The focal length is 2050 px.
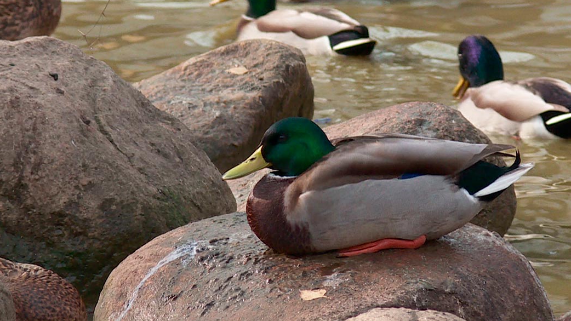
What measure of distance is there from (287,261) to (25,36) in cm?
882

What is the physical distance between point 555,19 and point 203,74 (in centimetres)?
1056

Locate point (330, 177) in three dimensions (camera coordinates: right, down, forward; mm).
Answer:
(177, 66, 8141)

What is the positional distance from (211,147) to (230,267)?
451 cm

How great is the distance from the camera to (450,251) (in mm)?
8495

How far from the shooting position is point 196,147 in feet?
37.0

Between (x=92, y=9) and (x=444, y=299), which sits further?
(x=92, y=9)

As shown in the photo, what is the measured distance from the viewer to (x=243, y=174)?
28.3 feet

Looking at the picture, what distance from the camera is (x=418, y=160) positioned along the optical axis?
323 inches

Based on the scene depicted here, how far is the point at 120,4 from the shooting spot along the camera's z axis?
2499cm

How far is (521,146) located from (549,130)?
0.27 metres

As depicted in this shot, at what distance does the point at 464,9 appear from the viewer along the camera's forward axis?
25.3m

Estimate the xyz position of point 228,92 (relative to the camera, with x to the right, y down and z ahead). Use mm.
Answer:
(-381, -458, 13787)

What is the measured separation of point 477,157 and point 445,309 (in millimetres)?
767

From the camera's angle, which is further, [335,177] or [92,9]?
[92,9]

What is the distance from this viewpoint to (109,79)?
1097 cm

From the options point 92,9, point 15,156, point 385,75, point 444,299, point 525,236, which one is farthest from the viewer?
point 92,9

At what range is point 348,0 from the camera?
26.3 metres

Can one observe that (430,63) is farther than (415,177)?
Yes

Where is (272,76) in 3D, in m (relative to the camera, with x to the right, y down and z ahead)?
(-0.09, -0.58, 14.19)

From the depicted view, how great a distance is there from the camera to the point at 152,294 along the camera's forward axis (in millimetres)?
8500

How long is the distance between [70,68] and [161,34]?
12019mm

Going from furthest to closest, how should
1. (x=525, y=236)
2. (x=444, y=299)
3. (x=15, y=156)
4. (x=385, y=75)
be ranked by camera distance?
1. (x=385, y=75)
2. (x=525, y=236)
3. (x=15, y=156)
4. (x=444, y=299)
